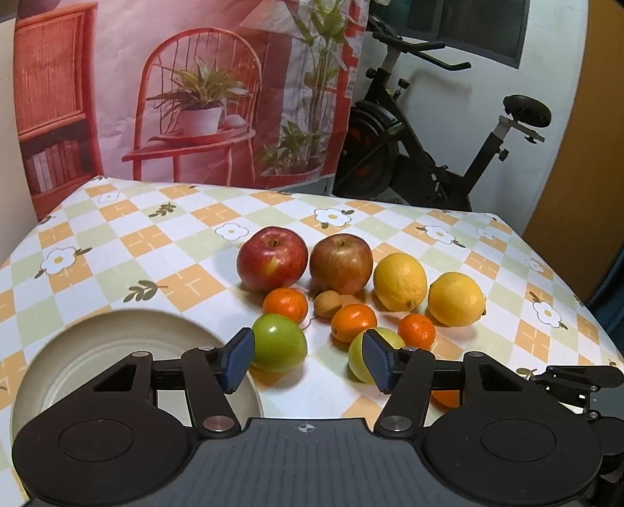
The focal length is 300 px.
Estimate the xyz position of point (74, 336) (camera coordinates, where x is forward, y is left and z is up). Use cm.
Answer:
(18.4, 19.6, -6.7)

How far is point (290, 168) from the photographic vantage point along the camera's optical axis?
3.864 ft

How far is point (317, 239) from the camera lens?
397 millimetres

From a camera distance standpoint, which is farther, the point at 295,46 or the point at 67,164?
the point at 295,46

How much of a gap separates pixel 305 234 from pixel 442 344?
22.2cm

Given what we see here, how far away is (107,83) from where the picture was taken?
515 mm

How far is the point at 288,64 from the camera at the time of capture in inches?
35.11

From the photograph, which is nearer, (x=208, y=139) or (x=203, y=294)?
(x=203, y=294)

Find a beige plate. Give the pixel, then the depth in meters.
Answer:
(112, 354), 0.197 meters

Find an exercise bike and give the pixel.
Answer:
[420,169]

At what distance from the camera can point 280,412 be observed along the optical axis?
0.200 metres

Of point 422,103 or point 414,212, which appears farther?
point 422,103

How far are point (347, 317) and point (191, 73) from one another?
78.2cm

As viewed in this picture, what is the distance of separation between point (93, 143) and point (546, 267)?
1.039m

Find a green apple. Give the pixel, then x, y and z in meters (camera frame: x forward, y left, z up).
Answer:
(279, 343), at (0.208, 0.023, -0.064)

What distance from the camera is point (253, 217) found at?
421 millimetres

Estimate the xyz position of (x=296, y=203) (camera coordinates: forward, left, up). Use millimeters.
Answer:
(478, 25, 80)

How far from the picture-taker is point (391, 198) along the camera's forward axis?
1501 mm

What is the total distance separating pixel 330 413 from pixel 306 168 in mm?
1147

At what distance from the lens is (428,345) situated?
25.1 centimetres
